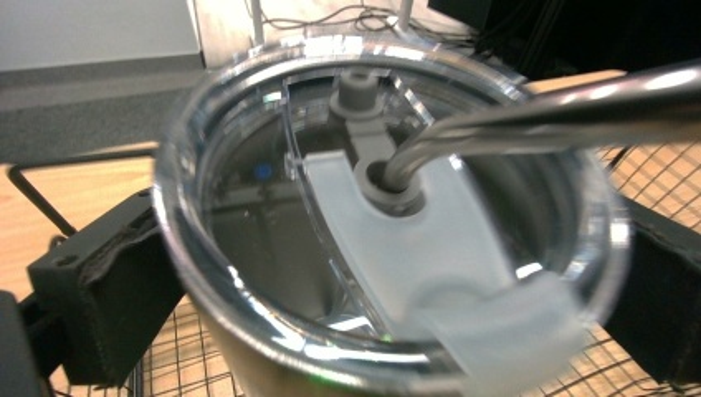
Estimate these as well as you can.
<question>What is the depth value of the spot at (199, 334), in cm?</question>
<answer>20.2</answer>
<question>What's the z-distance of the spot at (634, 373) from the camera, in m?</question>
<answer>0.202</answer>
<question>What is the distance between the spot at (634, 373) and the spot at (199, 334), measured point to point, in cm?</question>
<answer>24.7</answer>
